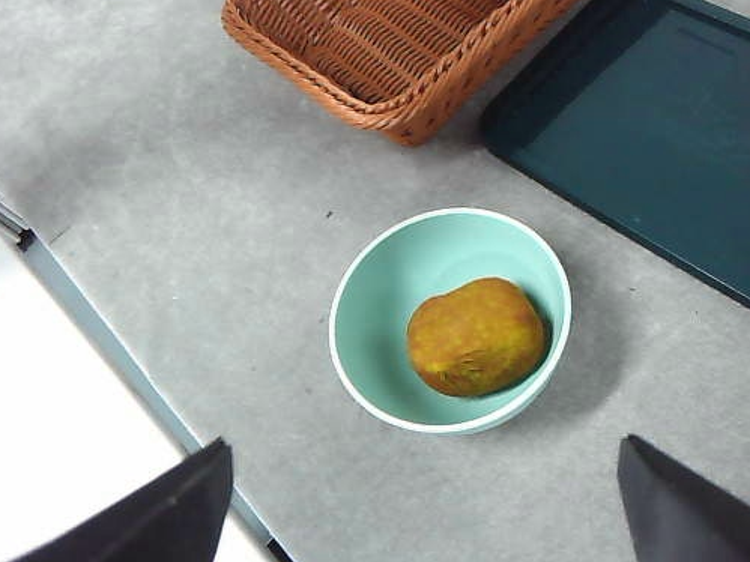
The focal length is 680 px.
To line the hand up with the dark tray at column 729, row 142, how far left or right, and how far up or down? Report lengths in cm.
Right by 17.4 cm, up by 1.4 cm.
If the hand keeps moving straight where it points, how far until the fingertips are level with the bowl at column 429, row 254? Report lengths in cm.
~25.6 cm.
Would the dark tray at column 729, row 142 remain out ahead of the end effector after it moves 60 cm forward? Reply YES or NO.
NO.
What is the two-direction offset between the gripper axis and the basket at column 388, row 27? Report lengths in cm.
Left by 2.7 cm, up by 7.6 cm.
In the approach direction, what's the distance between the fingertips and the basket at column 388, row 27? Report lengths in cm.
~43.0 cm.
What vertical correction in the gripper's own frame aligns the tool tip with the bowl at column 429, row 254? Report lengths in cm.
Down by 4.2 cm.
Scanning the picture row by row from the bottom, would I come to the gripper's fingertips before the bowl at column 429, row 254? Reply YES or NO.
YES.
